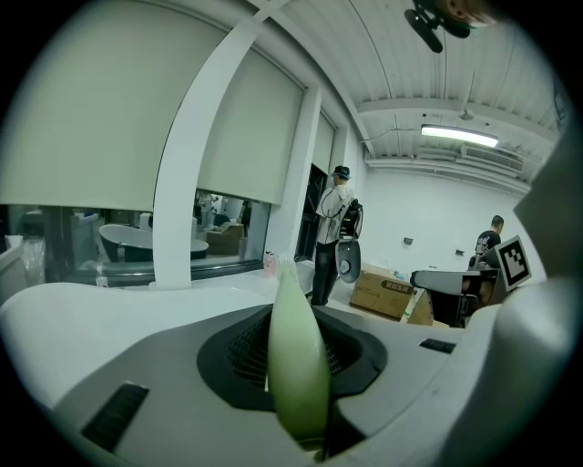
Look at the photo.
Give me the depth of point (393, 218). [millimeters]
2529 millimeters
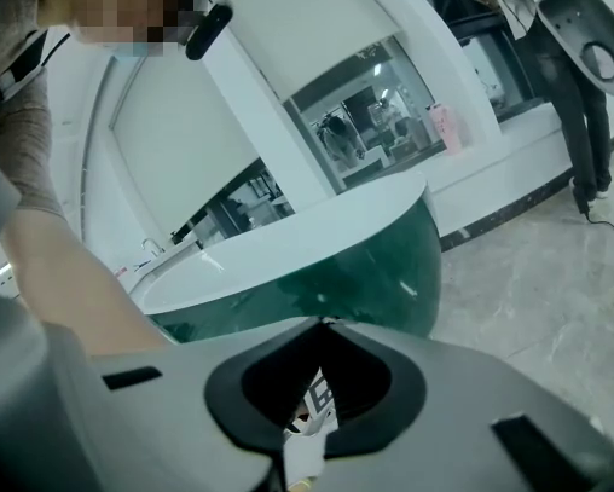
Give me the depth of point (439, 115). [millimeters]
579 millimeters
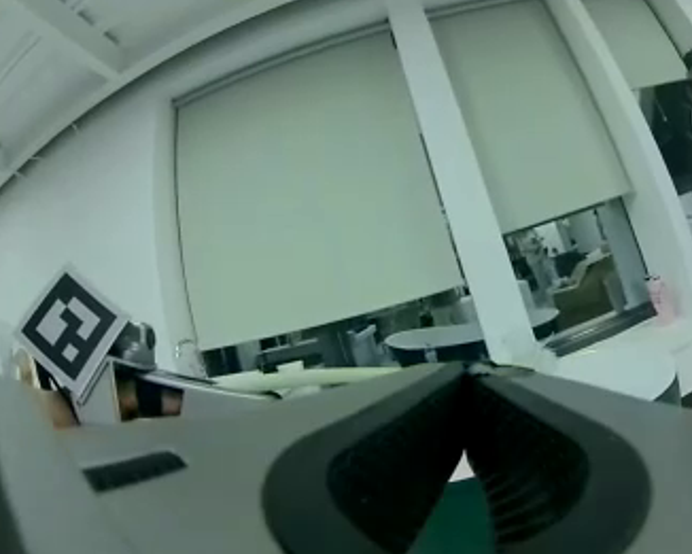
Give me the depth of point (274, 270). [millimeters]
1748 millimeters
